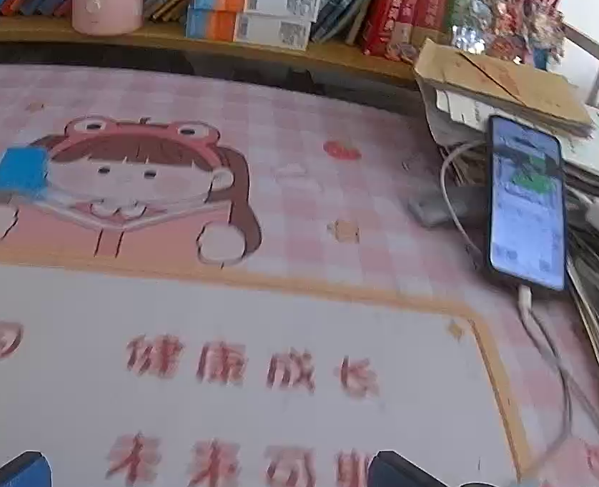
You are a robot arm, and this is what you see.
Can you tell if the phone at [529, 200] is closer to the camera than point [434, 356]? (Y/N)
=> N.
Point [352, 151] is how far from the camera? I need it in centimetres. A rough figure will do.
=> The camera is 52 cm from point [352, 151].
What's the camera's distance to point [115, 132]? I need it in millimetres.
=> Depth: 461 mm.
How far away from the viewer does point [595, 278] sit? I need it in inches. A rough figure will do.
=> Somewhere near 15 in.
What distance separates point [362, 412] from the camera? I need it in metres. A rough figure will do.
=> 0.27 m or so.
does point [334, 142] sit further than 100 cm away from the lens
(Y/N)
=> N.
